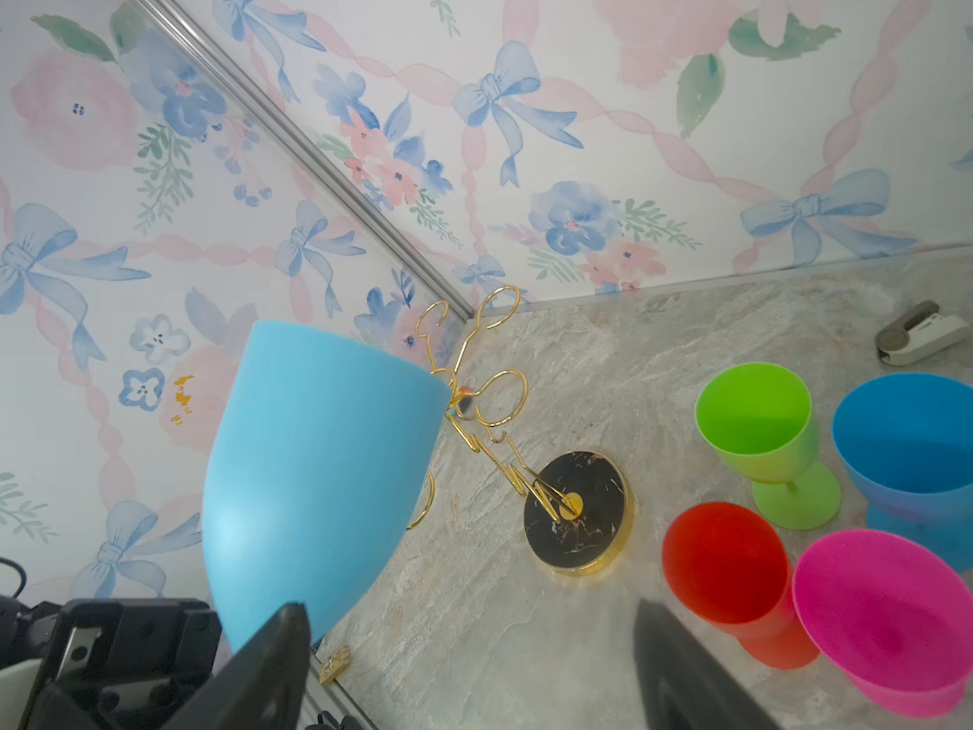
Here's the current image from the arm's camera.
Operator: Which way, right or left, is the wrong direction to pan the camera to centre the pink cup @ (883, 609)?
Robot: Left
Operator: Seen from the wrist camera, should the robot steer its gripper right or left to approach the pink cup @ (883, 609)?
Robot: Right
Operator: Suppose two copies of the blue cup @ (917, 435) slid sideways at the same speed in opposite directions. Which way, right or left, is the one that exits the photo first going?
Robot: Right
